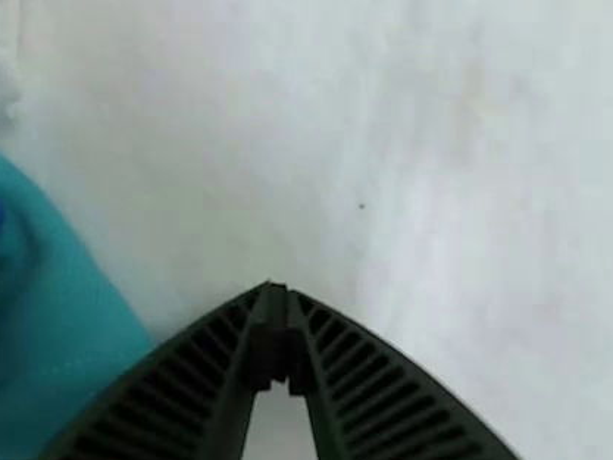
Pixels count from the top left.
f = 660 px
1. Tell me how far into the scene the teal cloth at x=58, y=300 sits, measured from the camera. Answer in a sentence.
Its depth is about 13.8 centimeters.
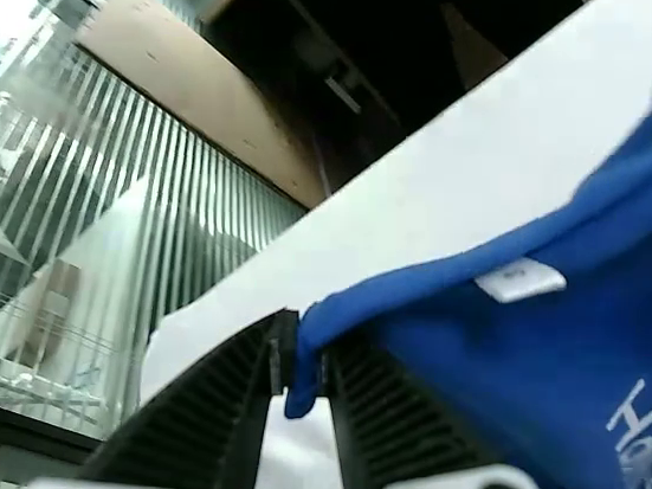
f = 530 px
2. Tell me how far into the scene the surface at x=173, y=37 sits, measured from the camera. Answer in a sentence.
Its depth is about 171.1 centimeters.
